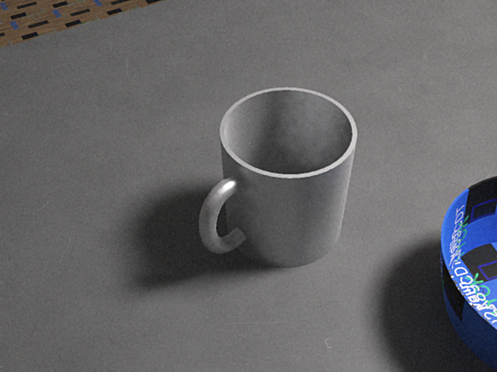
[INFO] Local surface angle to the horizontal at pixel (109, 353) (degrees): 0
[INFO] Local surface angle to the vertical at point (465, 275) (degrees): 90
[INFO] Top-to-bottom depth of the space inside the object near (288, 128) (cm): 7.7
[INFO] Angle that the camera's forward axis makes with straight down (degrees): 43
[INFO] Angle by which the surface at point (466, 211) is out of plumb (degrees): 14
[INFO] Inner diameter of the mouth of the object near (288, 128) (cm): 7.4
